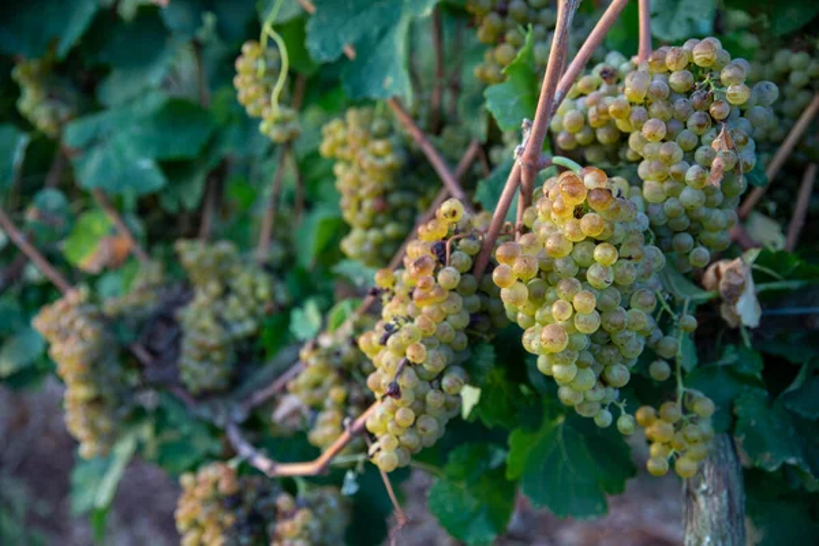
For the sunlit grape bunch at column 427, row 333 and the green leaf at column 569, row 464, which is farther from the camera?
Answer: green leaf
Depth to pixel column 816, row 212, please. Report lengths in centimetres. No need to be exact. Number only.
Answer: 77
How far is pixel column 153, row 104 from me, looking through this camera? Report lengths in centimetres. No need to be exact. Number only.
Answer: 105
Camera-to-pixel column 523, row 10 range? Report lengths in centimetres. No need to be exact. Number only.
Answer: 74
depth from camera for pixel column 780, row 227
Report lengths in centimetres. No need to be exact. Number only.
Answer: 77
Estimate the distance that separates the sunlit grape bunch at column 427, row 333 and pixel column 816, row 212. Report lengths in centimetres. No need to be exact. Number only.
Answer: 32
